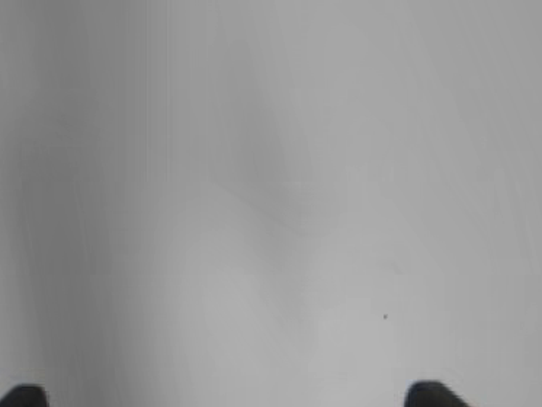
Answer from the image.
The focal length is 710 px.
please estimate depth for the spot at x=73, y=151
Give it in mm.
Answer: 322 mm, roughly.
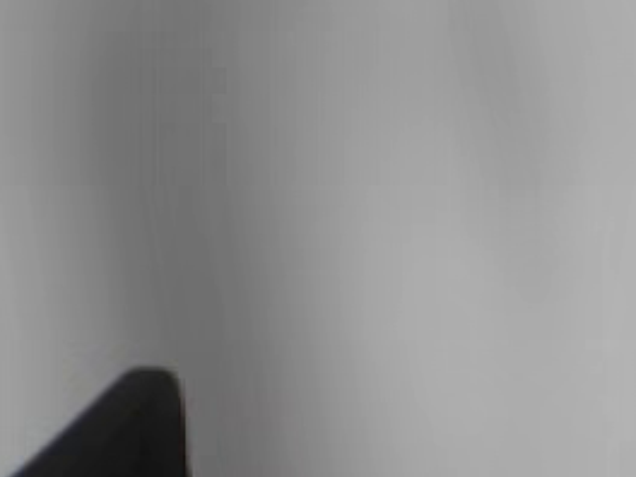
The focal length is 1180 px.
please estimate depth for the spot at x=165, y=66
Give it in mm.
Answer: 362 mm, roughly.
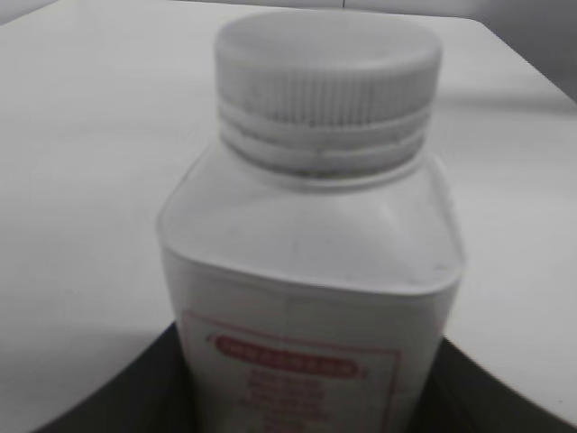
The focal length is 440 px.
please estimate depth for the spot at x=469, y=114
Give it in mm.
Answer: 321 mm, roughly.
